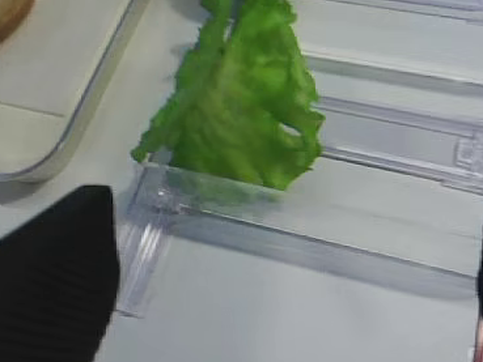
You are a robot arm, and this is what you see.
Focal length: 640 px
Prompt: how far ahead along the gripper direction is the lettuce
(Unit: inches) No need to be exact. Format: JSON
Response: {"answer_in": 6}

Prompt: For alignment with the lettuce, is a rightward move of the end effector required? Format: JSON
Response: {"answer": false}

